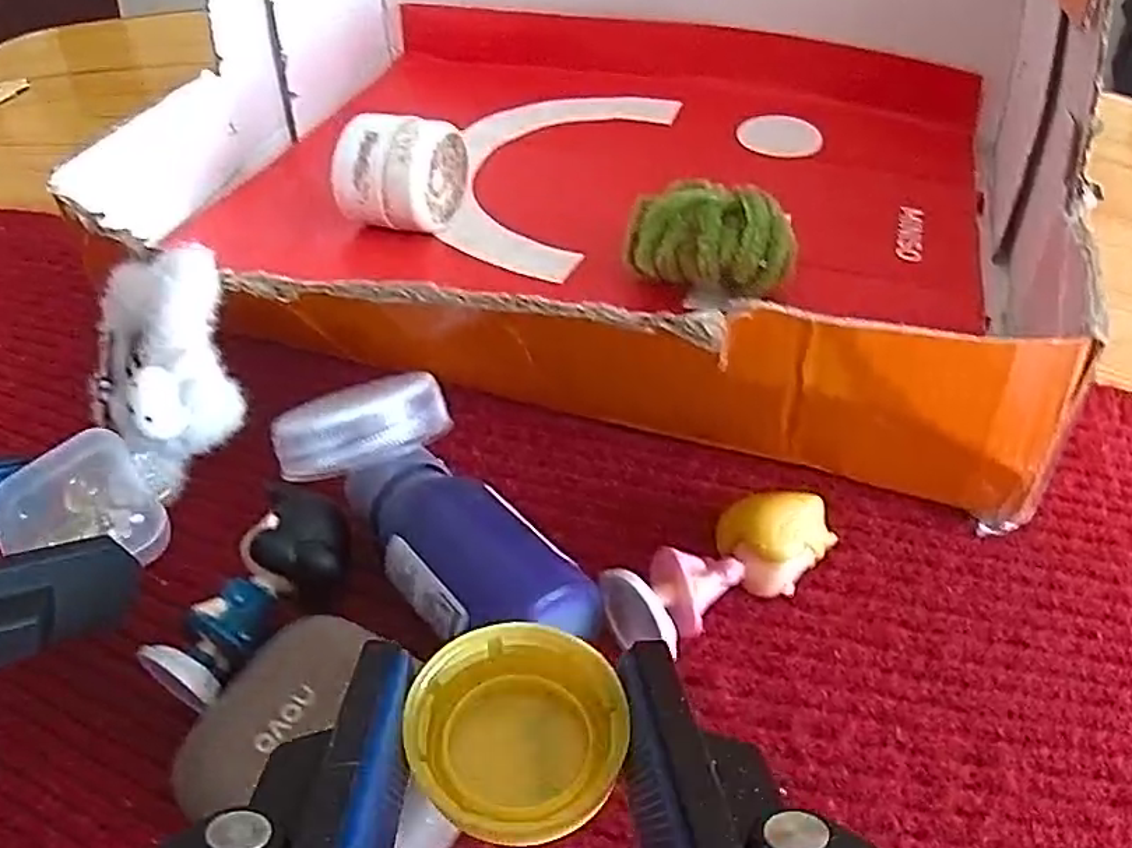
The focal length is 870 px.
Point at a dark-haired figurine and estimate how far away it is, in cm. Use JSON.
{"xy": [273, 584], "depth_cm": 17.0}
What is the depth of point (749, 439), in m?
0.19
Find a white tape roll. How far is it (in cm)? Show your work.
Location: (401, 172)
Opposite edges: (392, 229), (407, 116)
Apparent size = √((407 - 392)² + (229 - 116)²) = 114 px
Actual size ≈ 3.5 cm
Depth = focal length × actual size / apparent size = 870 × 3.5 / 114 = 26.7 cm
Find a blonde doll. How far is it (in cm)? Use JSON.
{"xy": [741, 544], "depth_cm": 16.5}
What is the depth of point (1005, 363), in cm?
14.0
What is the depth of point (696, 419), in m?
0.19
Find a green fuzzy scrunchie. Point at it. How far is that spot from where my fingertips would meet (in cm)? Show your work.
Where the fingertips would meet: at (515, 686), depth ≈ 12.9 cm
Green fuzzy scrunchie: at (712, 236), depth ≈ 21.5 cm
Ahead = object depth - fingertip depth = 21.5 - 12.9 = 8.6 cm
Right of the fingertips ≈ 5.2 cm
Down from the fingertips ≈ -9.1 cm
Distance = √(ahead² + right² + down²) = √(8.6² + 5.2² + (-9.1)²) = 13.6 cm
